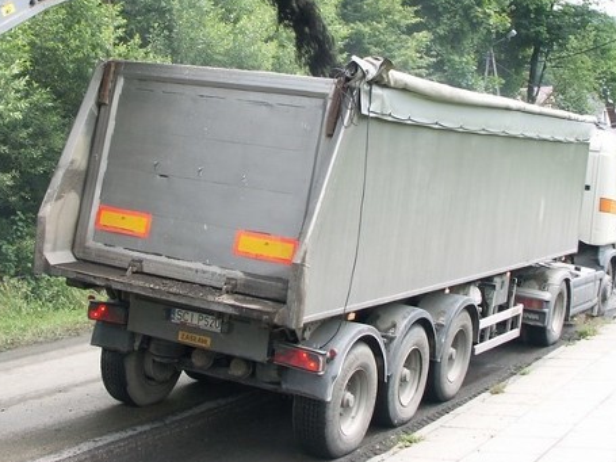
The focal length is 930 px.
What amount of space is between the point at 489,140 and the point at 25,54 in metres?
7.53

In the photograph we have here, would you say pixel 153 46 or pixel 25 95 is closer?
pixel 25 95

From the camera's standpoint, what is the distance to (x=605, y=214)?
596 inches

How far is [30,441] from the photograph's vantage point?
7381 millimetres

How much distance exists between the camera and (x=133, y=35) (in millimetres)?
17446

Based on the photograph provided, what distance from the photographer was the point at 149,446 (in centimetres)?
749

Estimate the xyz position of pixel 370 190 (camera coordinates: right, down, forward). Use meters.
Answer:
(0.46, -0.31, 7.07)

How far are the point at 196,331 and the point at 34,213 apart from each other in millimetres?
8513

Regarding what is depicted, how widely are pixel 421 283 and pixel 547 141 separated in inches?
146

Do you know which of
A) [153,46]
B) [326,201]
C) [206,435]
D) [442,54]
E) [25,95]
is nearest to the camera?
[326,201]

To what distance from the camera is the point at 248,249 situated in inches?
271

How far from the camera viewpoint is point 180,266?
7062 millimetres

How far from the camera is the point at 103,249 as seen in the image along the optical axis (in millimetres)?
7367

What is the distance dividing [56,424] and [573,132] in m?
7.60

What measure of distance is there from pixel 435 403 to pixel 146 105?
4.18 metres

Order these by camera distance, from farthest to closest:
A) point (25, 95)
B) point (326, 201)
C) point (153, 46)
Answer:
point (153, 46), point (25, 95), point (326, 201)

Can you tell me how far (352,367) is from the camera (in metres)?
7.28

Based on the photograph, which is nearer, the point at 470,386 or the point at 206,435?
the point at 206,435

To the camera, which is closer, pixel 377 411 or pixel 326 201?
pixel 326 201

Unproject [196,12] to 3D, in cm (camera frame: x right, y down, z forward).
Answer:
(-214, -422, 1770)

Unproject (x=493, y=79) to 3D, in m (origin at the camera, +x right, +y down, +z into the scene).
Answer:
(7.28, -5.99, 37.07)

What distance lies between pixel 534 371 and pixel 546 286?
5.83ft

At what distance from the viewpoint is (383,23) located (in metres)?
26.7
